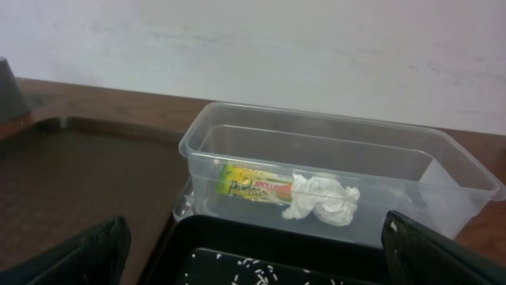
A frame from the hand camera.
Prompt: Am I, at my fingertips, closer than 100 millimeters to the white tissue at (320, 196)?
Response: no

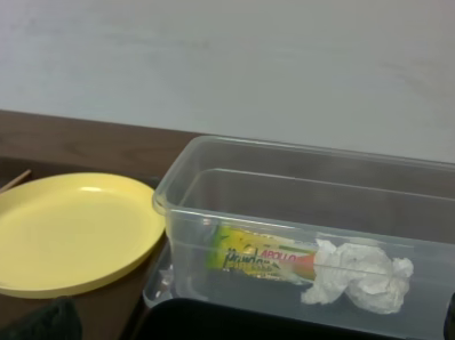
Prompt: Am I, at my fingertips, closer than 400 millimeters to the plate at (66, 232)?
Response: yes

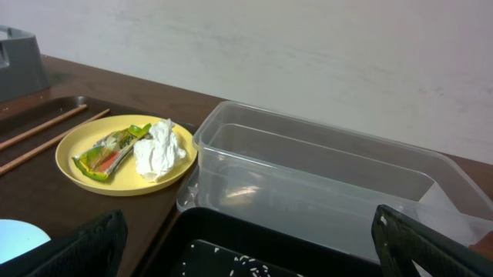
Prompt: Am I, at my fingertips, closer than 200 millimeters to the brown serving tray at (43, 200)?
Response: no

